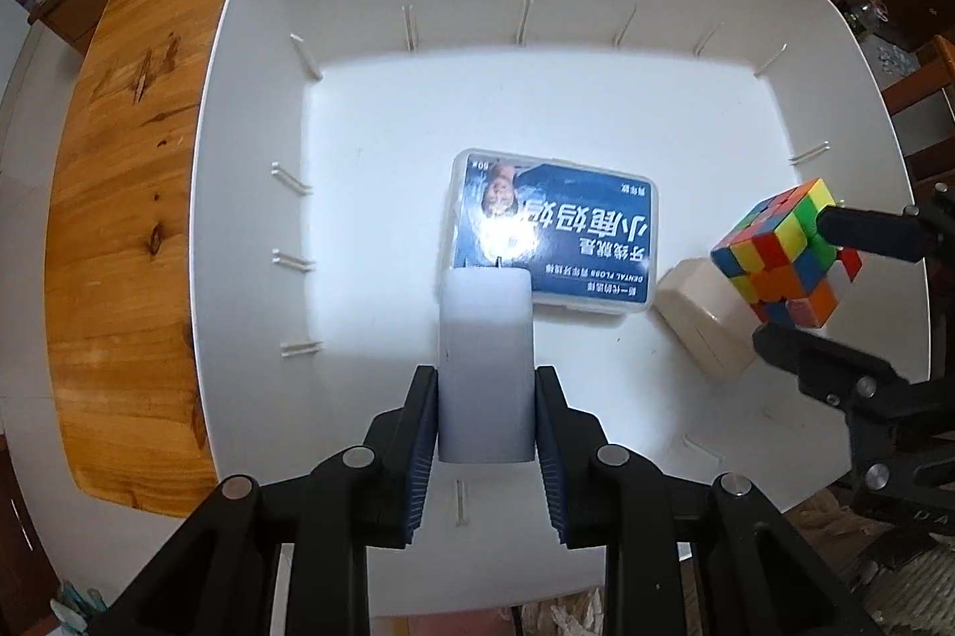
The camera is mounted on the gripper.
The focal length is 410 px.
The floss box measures 6cm across.
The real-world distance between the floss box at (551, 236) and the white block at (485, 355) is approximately 7cm.
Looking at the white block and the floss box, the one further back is the floss box.
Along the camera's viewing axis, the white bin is 13cm out.
